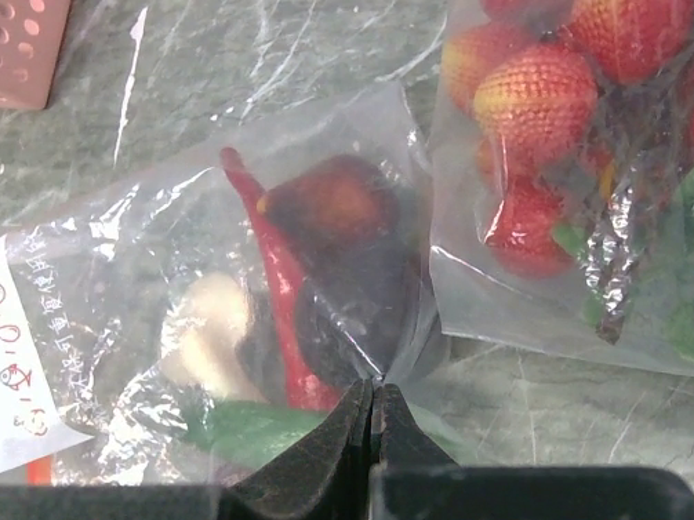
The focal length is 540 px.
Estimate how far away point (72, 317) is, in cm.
21.1
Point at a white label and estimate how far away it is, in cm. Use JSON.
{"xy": [4, 424], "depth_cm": 20.1}
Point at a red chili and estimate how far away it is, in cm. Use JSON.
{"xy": [298, 371], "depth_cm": 22.6}
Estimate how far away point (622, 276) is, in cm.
16.1
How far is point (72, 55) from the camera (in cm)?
35.0
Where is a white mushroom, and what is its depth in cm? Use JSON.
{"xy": [203, 330], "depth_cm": 23.6}
